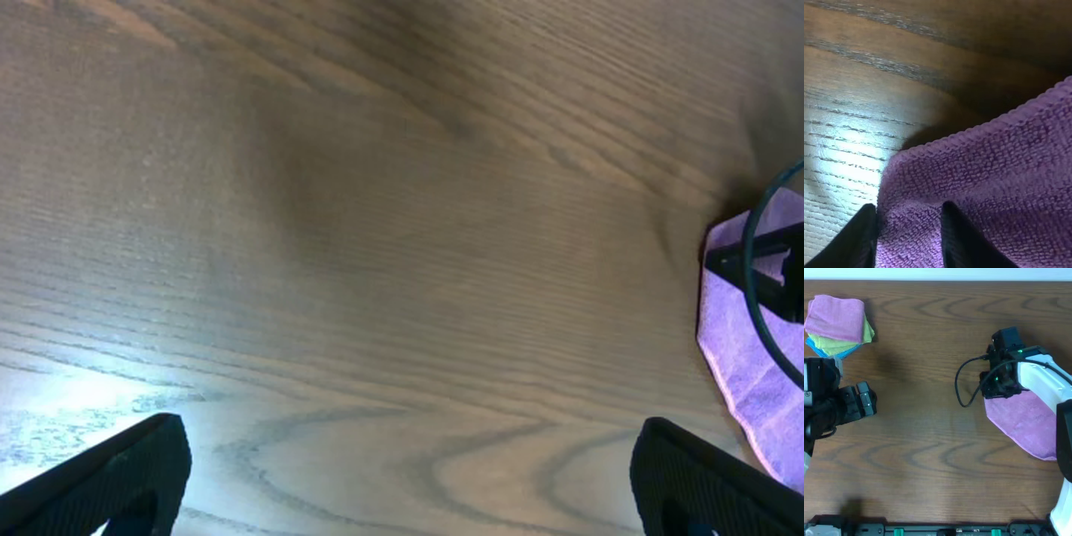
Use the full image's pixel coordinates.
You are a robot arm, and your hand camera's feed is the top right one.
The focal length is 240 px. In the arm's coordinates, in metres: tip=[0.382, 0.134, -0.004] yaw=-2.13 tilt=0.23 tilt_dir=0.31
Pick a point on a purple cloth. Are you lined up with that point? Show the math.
Purple cloth: pixel (1027, 171)
Where the gripper would land: (904, 221)
Offset right in the picture: about 0.041 m
Offset up in the picture: about 0.025 m
Picture right, in the arm's axes = (cos(yaw), sin(yaw)) = (cos(-2.13), sin(-2.13)) = (-0.531, -0.848)
Picture up, in the arm's axes = (-sin(yaw), cos(yaw)) = (0.848, -0.531)
Move = offset right * picture right + offset up * picture up = 0.041 * (-0.531, -0.848) + 0.025 * (0.848, -0.531) = (-0.001, -0.048) m
Target = tip + move = (0.382, 0.134) + (-0.001, -0.048) = (0.381, 0.086) m
Length of the move = sqrt((-0.001)^2 + (-0.048)^2) = 0.048 m
Lined up (within 0.02 m)? 0.048 >= 0.02, so no
